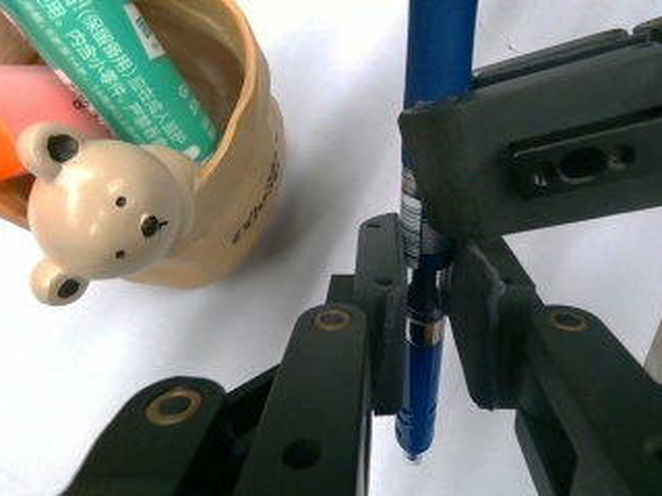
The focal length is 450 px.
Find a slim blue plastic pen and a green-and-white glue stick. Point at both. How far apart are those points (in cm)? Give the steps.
Slim blue plastic pen: at (445, 44), depth ~ 6.8 cm
Green-and-white glue stick: at (92, 40), depth ~ 10.0 cm
Offset across the image ~ 7.7 cm
Depth offset = 10.0 - 6.8 = 3.2 cm
Distance = sqrt(offset across the image**2 + depth offset**2) = sqrt(7.7**2 + 3.2**2) = 8.3 cm
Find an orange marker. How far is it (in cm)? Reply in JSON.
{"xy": [13, 98], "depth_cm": 10.0}
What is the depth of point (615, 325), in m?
0.20
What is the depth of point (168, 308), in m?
0.18
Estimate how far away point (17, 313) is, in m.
0.17
